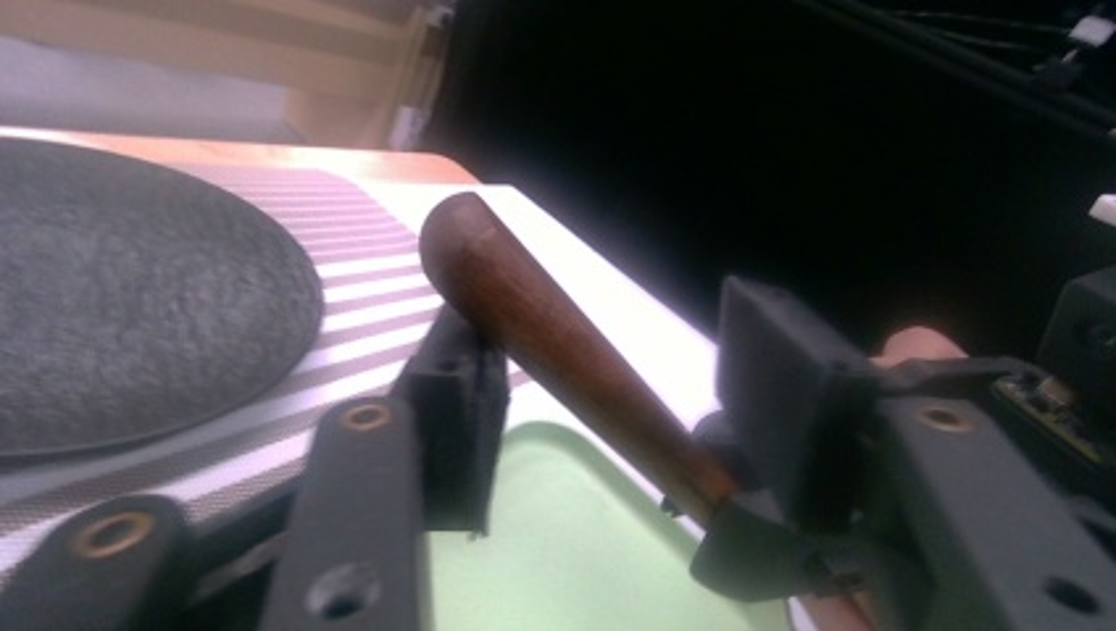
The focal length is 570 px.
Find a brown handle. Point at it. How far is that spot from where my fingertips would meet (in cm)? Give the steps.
Where the fingertips would meet: pixel (609, 348), depth ≈ 11.2 cm
Brown handle: pixel (490, 280), depth ≈ 8.9 cm
Forward = object depth − fingertip depth = 8.9 − 11.2 = -2.3 cm
Right of the fingertips ≈ -2.1 cm
Down from the fingertips ≈ -1.2 cm
Total distance = √(forward² + right² + down²) = √((-2.3)² + (-2.1)² + (-1.2)²) = 3.3 cm
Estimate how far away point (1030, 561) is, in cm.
4.9
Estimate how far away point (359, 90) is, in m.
1.666
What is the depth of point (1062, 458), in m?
0.134
